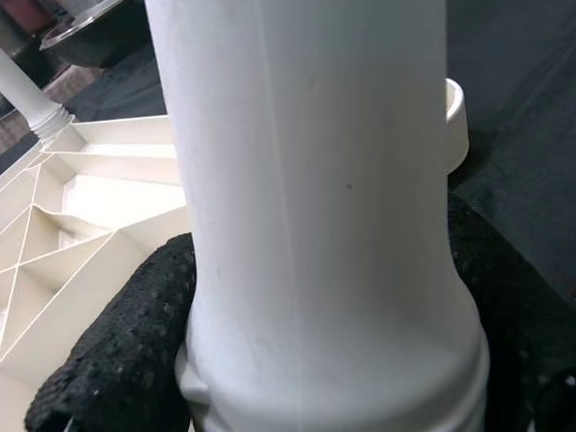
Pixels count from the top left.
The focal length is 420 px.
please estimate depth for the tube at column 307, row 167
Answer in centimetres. Roughly 5.6 centimetres.
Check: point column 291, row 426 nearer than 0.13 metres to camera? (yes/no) Yes.
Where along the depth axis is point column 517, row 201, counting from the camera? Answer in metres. 0.189 metres, roughly.
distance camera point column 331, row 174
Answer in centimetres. Maybe 5.6 centimetres.
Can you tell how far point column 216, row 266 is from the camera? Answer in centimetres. It's 5.9 centimetres away.
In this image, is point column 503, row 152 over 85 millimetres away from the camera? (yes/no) Yes.
